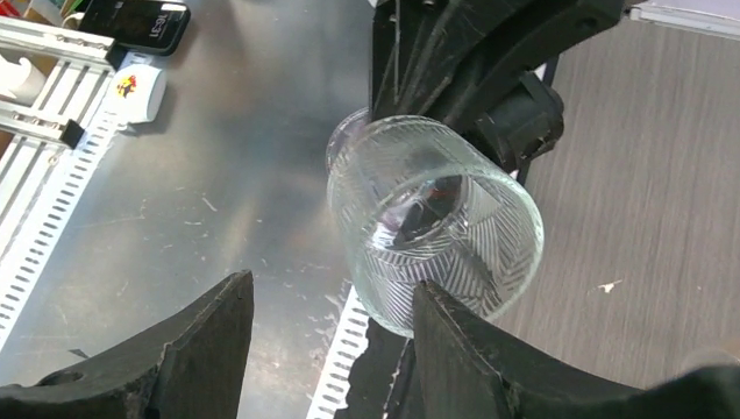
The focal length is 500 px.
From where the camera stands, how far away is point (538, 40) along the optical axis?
19.7 cm

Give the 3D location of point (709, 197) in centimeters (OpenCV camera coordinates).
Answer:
(34.1, -1.2, 52.6)

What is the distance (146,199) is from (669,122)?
0.58 metres

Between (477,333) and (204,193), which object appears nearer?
(477,333)

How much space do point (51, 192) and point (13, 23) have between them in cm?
24.6

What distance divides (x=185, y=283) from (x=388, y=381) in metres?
0.23

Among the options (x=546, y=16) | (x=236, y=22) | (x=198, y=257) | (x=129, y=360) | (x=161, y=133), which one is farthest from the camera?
(x=236, y=22)

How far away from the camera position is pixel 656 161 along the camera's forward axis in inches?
21.38

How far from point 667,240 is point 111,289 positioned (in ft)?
1.89

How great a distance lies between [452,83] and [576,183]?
368mm

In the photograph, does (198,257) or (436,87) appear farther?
(198,257)

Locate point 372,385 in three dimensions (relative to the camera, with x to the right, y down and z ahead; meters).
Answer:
(0.002, 0.169, 0.476)

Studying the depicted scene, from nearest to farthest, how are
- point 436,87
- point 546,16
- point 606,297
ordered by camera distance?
point 546,16 < point 436,87 < point 606,297

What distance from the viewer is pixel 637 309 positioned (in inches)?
19.34

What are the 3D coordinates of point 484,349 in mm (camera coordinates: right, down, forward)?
(20, 25, 89)

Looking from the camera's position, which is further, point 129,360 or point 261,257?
point 261,257

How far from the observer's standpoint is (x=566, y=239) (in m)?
0.52

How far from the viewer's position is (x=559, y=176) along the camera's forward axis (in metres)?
0.54

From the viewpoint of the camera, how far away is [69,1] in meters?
0.89

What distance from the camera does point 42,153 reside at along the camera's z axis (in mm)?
590

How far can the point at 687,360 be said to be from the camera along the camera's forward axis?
0.47 meters

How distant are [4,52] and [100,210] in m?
0.30

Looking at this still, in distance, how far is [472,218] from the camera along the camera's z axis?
0.19 metres
